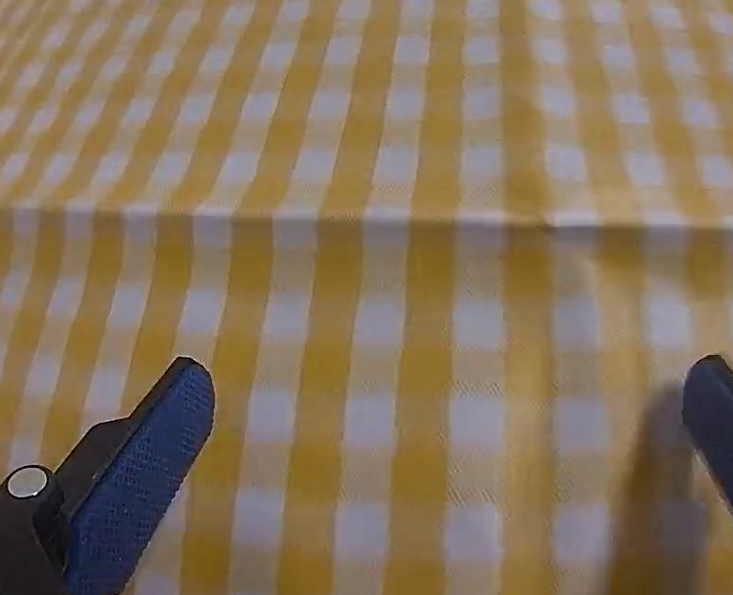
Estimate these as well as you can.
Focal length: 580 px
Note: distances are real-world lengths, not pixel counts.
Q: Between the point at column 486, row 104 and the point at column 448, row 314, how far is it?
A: Best guess: 6.5 cm.
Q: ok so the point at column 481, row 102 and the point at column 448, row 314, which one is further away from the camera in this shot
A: It's the point at column 481, row 102.
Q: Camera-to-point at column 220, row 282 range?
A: Roughly 14.2 cm.
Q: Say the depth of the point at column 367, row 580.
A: Around 10.7 cm.
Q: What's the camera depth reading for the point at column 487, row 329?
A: Estimated at 12.6 cm.
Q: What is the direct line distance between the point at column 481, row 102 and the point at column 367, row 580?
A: ~12.6 cm
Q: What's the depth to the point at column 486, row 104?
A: Maybe 15.5 cm.
